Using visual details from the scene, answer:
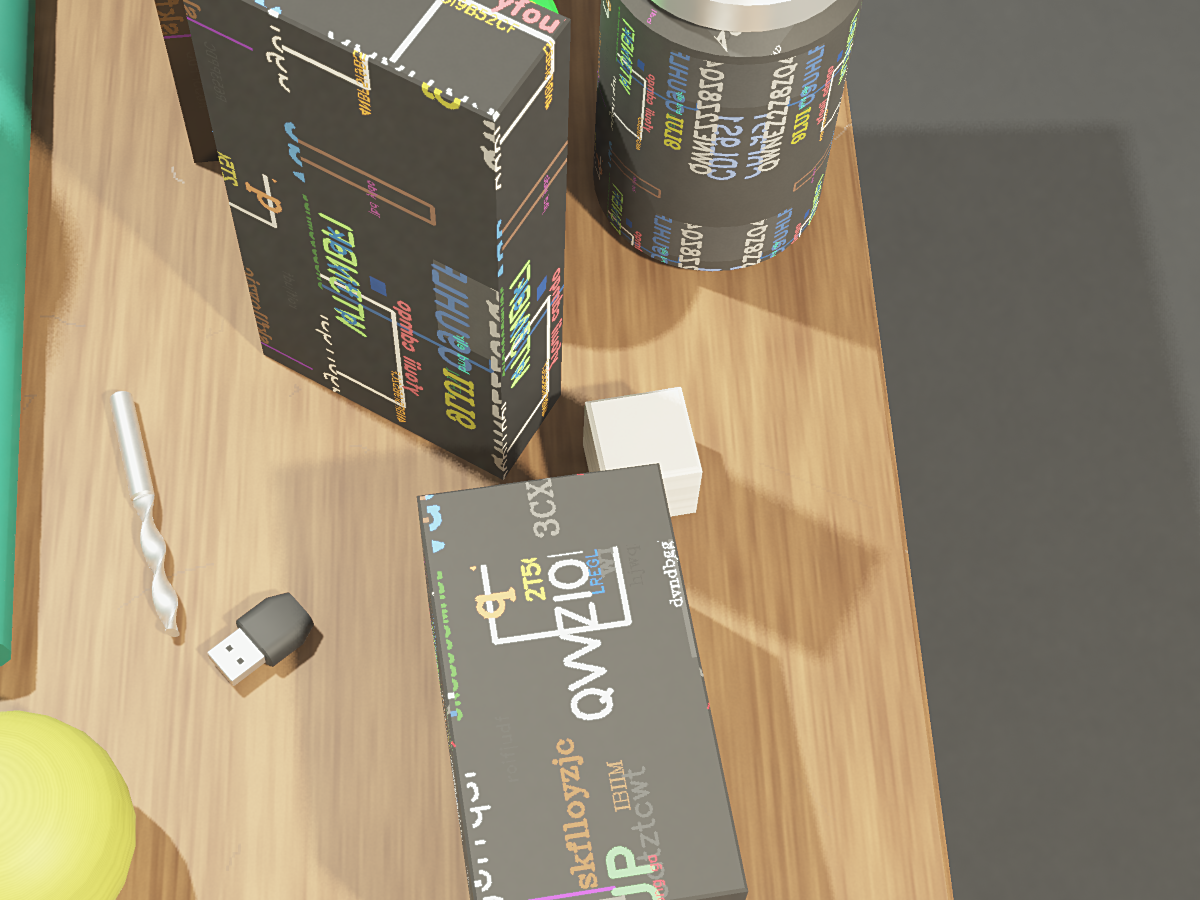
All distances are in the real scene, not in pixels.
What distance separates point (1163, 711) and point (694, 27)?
2.761ft

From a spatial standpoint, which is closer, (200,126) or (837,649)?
(837,649)

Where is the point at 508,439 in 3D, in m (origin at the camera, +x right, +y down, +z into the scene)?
(-0.028, -0.003, 0.603)

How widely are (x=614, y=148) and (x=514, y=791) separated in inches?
8.80

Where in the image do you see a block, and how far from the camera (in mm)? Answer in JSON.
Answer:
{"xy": [646, 441], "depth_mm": 595}

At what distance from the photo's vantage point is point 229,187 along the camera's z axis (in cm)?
55.8

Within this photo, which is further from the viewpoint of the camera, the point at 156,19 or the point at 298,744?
the point at 156,19

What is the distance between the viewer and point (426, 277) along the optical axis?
54.0 centimetres

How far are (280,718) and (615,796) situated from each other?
0.429 ft

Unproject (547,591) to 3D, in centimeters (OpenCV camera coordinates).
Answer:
(-1.4, 3.7, 51.9)

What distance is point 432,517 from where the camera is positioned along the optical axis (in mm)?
528

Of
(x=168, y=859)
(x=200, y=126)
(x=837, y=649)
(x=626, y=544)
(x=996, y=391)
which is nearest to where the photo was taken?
(x=626, y=544)

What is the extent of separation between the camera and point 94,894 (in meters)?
0.516

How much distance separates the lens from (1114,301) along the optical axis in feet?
4.668

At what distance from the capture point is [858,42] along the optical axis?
1528 mm

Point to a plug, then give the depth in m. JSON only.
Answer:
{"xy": [262, 637], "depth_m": 0.582}

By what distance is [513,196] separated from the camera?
500mm

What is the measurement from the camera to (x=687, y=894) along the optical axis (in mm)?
482

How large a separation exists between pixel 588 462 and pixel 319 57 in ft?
0.597
